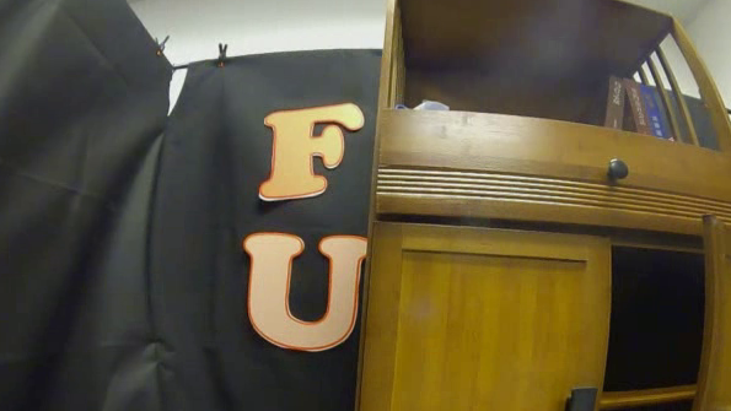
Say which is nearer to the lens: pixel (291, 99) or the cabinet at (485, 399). the cabinet at (485, 399)
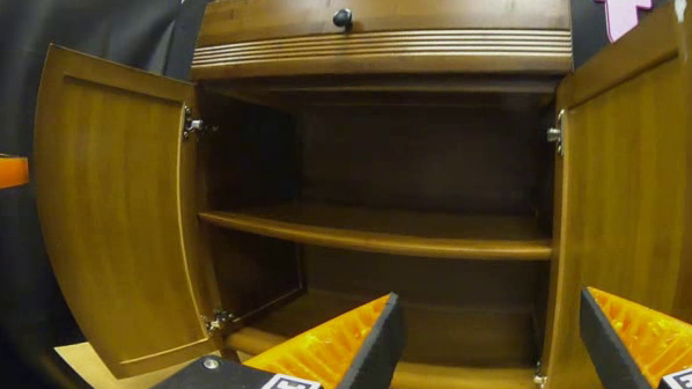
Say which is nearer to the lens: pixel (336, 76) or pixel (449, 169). pixel (336, 76)
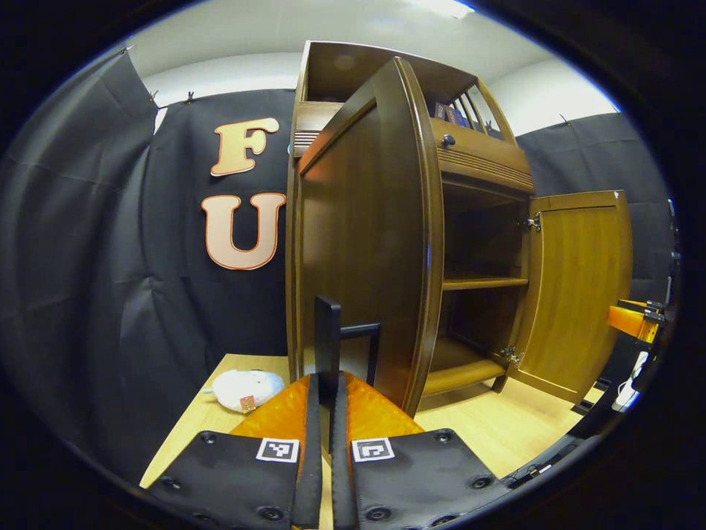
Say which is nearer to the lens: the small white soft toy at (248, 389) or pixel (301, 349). pixel (301, 349)
